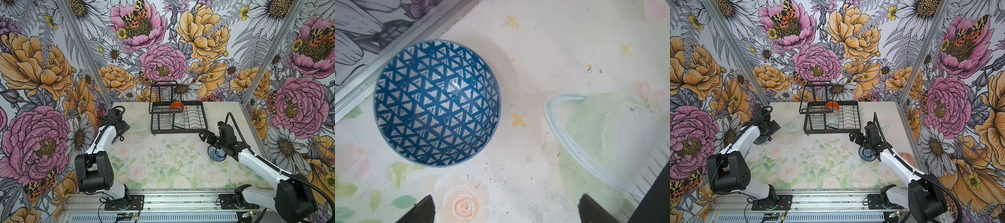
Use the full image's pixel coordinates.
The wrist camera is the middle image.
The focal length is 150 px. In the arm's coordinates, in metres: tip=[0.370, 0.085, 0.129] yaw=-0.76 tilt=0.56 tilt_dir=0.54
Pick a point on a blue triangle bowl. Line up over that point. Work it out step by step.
Blue triangle bowl: at (436, 103)
Spot straight below the gripper: (492, 166)
Gap right in the image: about -0.072 m
Gap up in the image: about 0.078 m
Image right, in the arm's axes = (cos(yaw), sin(yaw)) = (cos(-0.76), sin(-0.76)) = (0.725, -0.689)
Image up, in the arm's axes = (-sin(yaw), cos(yaw)) = (0.689, 0.725)
Move = gap right * image right + gap up * image up = -0.072 * (0.725, -0.689) + 0.078 * (0.689, 0.725) = (0.002, 0.106) m
New position = tip + move = (0.370, 0.085) + (0.002, 0.106) = (0.372, 0.191) m
Length of the move = sqrt(0.002^2 + 0.106^2) = 0.106 m
Lined up before moving (within 0.02 m)? 0.106 >= 0.02, so no
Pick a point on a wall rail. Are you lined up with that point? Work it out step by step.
Wall rail: at (348, 94)
Spot straight below the gripper: (492, 166)
Gap right in the image: about -0.205 m
Gap up in the image: about 0.095 m
Image right, in the arm's axes = (cos(yaw), sin(yaw)) = (cos(-0.76), sin(-0.76)) = (0.725, -0.689)
Image up, in the arm's axes = (-sin(yaw), cos(yaw)) = (0.689, 0.725)
Move = gap right * image right + gap up * image up = -0.205 * (0.725, -0.689) + 0.095 * (0.689, 0.725) = (-0.083, 0.210) m
New position = tip + move = (0.370, 0.085) + (-0.083, 0.210) = (0.287, 0.295) m
Length of the move = sqrt((-0.083)^2 + 0.210^2) = 0.226 m
Lined up (within 0.02 m)? 0.226 >= 0.02, so no
